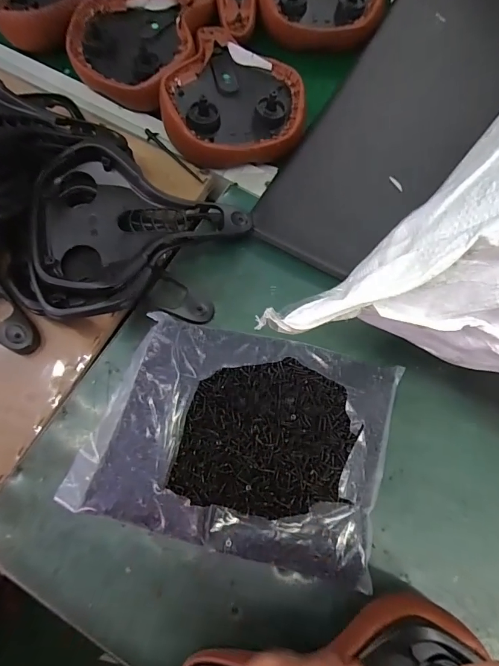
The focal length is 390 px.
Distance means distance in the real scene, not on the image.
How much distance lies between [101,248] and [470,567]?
1.668 feet

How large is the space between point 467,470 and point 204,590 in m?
0.295

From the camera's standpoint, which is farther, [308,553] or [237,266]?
[237,266]

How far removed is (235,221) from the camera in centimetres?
46.6

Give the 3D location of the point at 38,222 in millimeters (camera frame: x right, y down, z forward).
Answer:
(-237, -124, 436)

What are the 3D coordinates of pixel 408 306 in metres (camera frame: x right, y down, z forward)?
(0.111, -0.018, 0.270)

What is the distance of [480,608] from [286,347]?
30.7cm

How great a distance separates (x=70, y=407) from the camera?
1.394ft

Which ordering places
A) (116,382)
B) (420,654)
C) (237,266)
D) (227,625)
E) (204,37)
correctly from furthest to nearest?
(204,37), (237,266), (116,382), (227,625), (420,654)

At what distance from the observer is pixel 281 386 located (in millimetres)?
404

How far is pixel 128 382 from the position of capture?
1.377ft

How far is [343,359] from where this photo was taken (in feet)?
1.387

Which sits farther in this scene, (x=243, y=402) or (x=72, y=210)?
(x=72, y=210)

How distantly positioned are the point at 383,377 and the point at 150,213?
1.068 ft

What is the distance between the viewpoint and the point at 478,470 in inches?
16.24

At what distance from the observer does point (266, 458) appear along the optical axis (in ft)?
1.294

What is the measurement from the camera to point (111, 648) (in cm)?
35.3

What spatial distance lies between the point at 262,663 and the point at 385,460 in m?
0.211

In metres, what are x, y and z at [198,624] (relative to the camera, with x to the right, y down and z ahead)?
(-0.047, 0.267, 0.354)

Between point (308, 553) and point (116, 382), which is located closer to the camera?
point (308, 553)

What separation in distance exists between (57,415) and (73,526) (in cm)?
11.2

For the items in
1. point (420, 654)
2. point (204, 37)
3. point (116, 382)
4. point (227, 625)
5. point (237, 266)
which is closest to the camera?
point (420, 654)

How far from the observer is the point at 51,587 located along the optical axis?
0.366 meters
